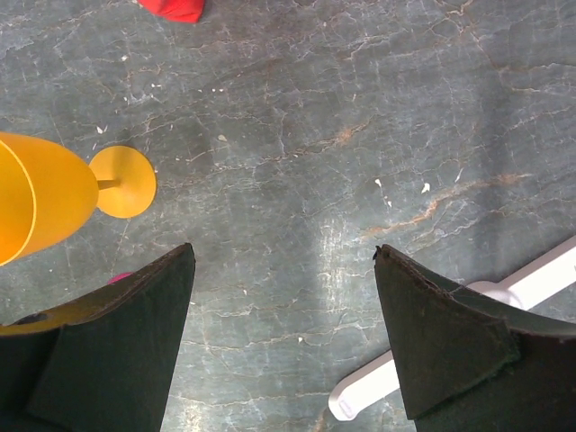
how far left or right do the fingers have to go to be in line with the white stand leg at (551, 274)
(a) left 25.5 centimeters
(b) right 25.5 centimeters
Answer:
(b)
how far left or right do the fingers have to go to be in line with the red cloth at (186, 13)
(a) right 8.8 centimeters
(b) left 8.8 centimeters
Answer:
(b)
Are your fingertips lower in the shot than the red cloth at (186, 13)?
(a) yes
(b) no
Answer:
(a)
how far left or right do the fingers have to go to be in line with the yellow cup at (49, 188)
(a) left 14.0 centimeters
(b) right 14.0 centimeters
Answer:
(a)
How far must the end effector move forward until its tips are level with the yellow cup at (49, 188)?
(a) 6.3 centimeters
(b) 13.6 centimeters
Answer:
(a)
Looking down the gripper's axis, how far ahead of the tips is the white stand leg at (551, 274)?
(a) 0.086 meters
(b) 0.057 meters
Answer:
(a)
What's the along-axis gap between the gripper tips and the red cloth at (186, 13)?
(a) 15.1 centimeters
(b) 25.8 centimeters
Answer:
(b)
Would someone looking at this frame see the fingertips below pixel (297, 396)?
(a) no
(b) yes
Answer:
(a)
